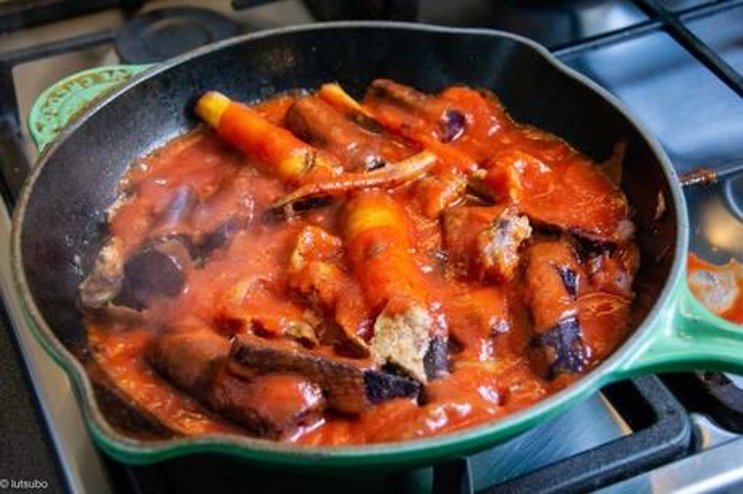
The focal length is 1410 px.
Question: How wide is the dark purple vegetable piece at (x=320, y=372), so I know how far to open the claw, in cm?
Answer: 2.2 centimeters.

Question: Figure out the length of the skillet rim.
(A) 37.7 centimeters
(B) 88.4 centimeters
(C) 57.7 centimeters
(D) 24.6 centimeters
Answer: D

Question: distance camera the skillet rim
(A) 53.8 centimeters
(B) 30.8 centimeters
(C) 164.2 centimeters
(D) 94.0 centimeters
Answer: A

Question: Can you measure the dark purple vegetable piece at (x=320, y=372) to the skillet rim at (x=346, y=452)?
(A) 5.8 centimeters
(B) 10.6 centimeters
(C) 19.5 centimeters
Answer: A

